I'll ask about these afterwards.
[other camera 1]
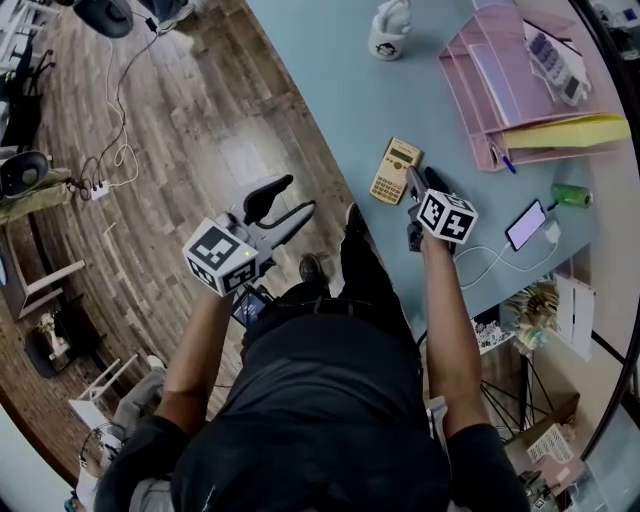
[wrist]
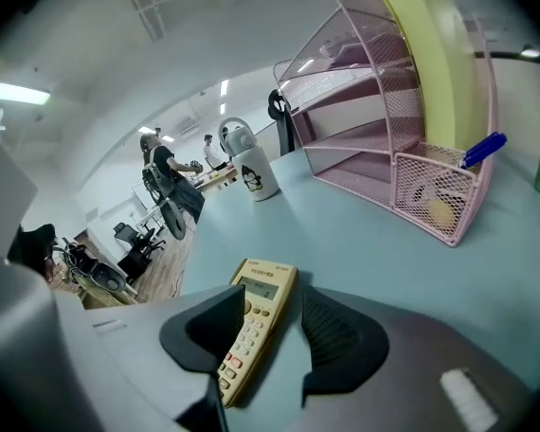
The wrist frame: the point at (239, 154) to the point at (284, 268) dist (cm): 27.6
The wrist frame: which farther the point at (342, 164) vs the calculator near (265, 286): point at (342, 164)
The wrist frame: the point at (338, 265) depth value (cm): 14.0
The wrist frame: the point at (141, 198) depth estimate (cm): 359.8
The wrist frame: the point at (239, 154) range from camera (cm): 31.6
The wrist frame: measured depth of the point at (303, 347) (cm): 9.1
